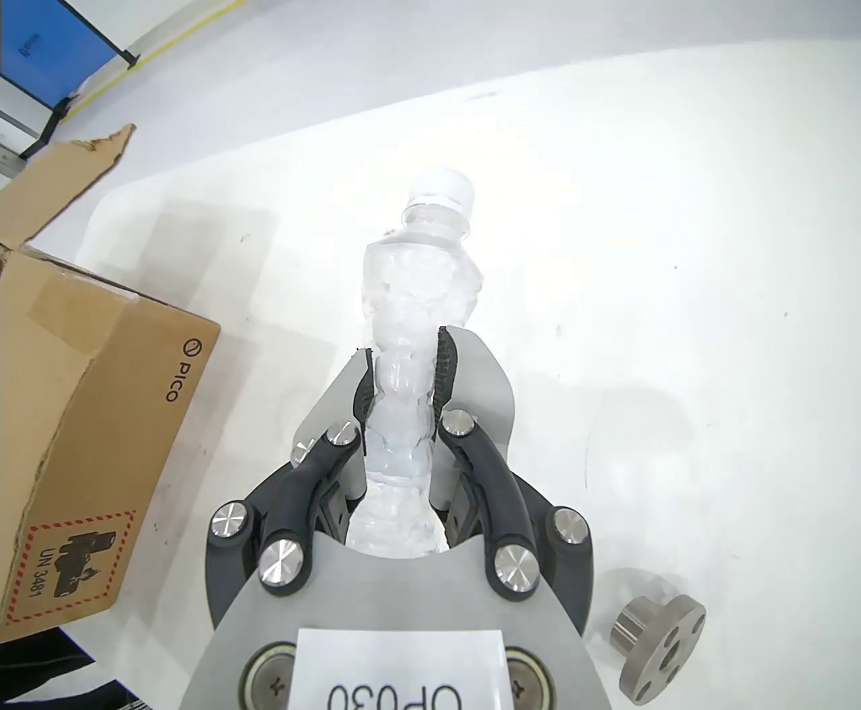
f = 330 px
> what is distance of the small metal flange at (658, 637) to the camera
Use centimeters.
roughly 12.8 cm
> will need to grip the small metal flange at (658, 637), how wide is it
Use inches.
roughly 1.5 in
